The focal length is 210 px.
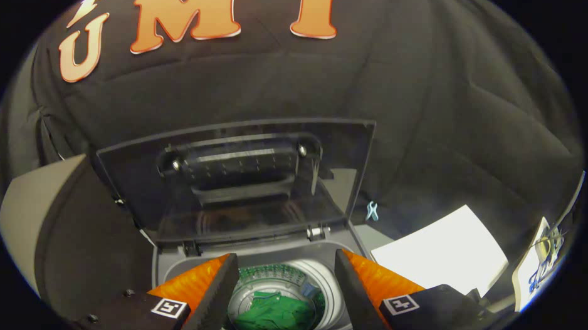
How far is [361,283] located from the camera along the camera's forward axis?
93 mm

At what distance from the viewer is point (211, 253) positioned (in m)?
0.295

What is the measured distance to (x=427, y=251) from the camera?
415 mm

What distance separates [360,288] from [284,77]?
715 millimetres

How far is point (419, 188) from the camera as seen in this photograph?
947 millimetres

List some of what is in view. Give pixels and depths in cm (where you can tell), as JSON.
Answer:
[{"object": "grey top-loading washing machine", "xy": [319, 253], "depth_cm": 35.0}, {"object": "green garment", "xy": [274, 317]}]

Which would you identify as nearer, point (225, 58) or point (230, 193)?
point (230, 193)

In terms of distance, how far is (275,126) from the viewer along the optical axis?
0.232m

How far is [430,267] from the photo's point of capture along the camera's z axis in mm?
371

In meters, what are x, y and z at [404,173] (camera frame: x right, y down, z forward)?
(0.586, 0.041, 0.978)

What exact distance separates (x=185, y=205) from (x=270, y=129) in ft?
0.554

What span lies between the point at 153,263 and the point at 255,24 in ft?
2.525

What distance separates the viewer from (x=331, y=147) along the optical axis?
266 mm

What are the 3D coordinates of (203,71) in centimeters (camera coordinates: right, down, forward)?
(-29.6, -36.3, 57.3)

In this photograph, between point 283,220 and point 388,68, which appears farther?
point 388,68

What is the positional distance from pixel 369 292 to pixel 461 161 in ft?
3.243

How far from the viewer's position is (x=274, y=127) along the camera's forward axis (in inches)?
9.12

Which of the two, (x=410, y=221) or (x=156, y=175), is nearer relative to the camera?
(x=156, y=175)
